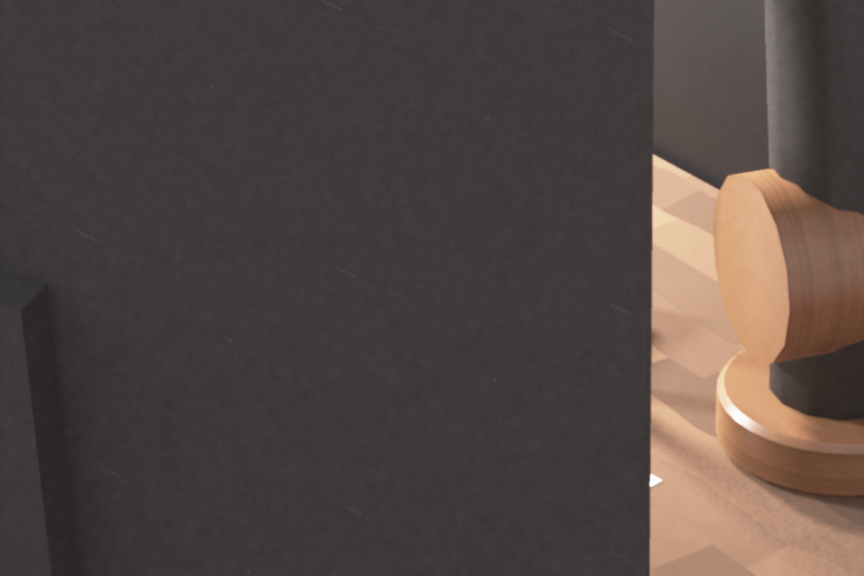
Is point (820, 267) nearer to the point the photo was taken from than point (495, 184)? no
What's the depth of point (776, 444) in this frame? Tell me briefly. Depth: 5 ft.
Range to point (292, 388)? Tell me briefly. Close to 4 ft.
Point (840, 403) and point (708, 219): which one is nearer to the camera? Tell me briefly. point (840, 403)
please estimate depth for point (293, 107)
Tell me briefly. About 4 ft.
